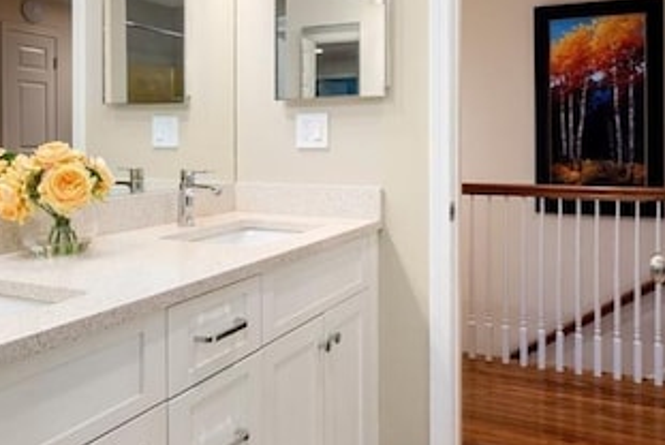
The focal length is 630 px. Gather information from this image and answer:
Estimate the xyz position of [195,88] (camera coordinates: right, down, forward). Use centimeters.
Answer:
(-48, -47, 218)

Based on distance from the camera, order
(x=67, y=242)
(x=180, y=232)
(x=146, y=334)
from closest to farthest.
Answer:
(x=146, y=334), (x=67, y=242), (x=180, y=232)

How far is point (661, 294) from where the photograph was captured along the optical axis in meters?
3.40

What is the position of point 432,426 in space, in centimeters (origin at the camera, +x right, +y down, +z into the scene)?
(32, 63, 210)

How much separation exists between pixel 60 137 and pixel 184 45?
0.64 metres

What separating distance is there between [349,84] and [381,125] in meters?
0.17

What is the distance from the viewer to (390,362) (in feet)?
7.07

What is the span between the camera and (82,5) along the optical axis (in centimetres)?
173

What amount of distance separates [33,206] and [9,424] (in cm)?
65

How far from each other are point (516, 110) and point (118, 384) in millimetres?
3712

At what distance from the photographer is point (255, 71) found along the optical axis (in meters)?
2.26

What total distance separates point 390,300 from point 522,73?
270cm

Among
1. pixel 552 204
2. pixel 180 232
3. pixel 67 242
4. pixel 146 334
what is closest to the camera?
pixel 146 334

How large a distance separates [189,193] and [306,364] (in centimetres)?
69

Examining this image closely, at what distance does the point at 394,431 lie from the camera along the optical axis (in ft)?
7.13

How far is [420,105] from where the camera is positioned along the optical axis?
1.99 meters

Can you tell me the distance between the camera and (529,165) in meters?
4.27

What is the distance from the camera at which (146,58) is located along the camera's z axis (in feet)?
6.56

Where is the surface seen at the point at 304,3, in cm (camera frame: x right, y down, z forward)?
(-10, -77, 213)

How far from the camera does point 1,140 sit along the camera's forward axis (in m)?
1.52

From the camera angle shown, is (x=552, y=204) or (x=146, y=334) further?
(x=552, y=204)

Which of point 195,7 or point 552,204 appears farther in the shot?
point 552,204

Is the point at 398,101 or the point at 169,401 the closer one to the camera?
the point at 169,401
